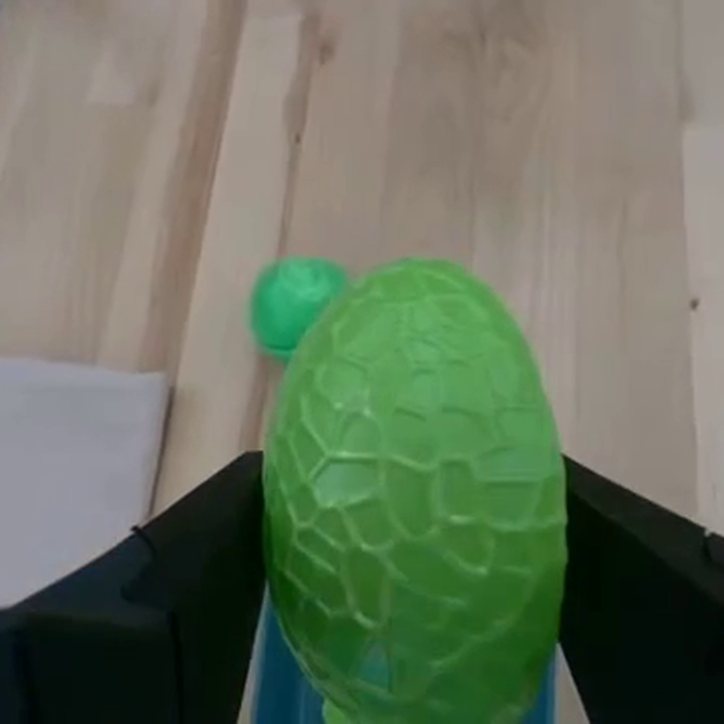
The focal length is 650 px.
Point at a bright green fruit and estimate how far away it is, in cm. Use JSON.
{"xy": [413, 475], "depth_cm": 7.3}
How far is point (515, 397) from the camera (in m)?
0.076
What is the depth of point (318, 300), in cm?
27.1
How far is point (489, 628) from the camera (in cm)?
7.2
